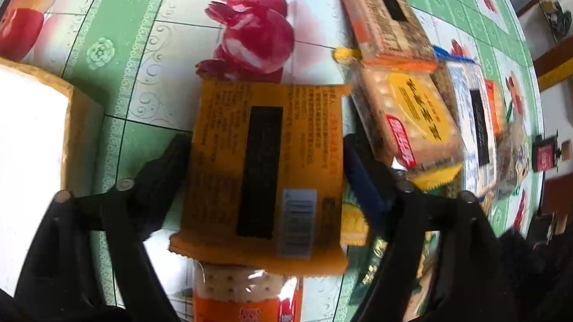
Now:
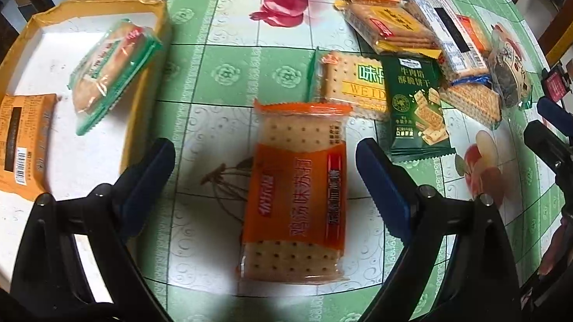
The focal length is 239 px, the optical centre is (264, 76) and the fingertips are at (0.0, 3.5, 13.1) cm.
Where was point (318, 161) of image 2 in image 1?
out of view
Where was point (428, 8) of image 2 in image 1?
[463, 91]
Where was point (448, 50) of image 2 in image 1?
[467, 168]
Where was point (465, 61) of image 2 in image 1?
[479, 181]
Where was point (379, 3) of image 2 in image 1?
[402, 71]
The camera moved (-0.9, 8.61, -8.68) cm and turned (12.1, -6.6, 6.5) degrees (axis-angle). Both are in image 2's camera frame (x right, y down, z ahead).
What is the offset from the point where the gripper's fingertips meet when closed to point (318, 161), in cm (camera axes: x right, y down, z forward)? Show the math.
Same point in image 1: out of view, so can't triangulate
Depth ~ 13.2 cm
Right of the camera ~ 3.2 cm
Down from the camera ~ 5.0 cm
Offset = (right, down, depth) - fingertips = (3.2, 5.0, 13.2) - (0.0, 3.5, 13.1) = (3.2, 1.5, 0.1) cm
Between the fingers? maybe
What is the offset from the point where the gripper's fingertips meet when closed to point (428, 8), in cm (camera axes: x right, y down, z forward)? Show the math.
Same point in image 1: (463, 91)
Lens distortion: too large to triangulate
Depth ~ 19.1 cm
Right of the camera ~ 16.4 cm
Down from the camera ~ -6.8 cm
Offset = (right, down, depth) - fingertips = (16.4, -6.8, 19.1) - (0.0, 3.5, 13.1) = (16.4, -10.3, 6.0) cm
Between the fingers? no
